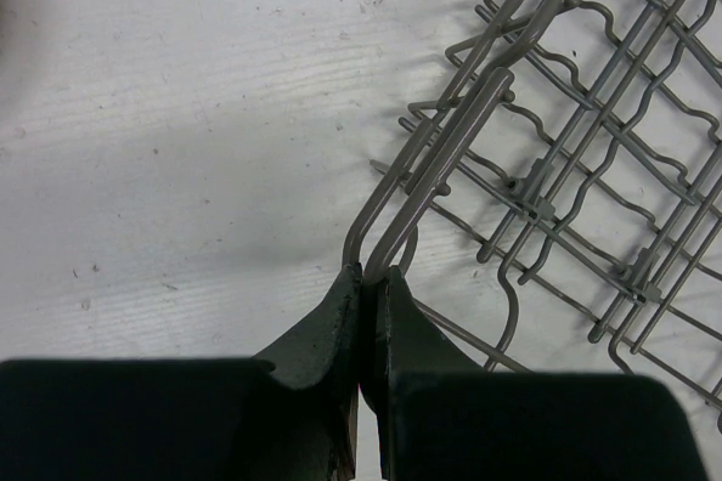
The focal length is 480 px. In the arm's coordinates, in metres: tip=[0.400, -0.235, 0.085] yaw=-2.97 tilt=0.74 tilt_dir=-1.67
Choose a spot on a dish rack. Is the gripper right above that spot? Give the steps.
Dish rack: at (663, 66)
Spot straight below the gripper: (370, 297)
Error right in the image ≈ 0.161 m
Error up in the image ≈ 0.090 m
Image right, in the arm's axes = (cos(yaw), sin(yaw)) = (cos(-2.97), sin(-2.97)) = (-0.985, -0.171)
Image up, in the arm's axes = (-sin(yaw), cos(yaw)) = (0.171, -0.985)
Move = error right · image right + error up · image up = 0.161 · (-0.985, -0.171) + 0.090 · (0.171, -0.985) = (-0.143, -0.116) m
Target = tip + move = (0.400, -0.235) + (-0.143, -0.116) = (0.257, -0.351) m
Length of the move = √((-0.143)² + (-0.116)²) = 0.184 m
Lined up (within 0.02 m)? 0.184 ≥ 0.02, so no
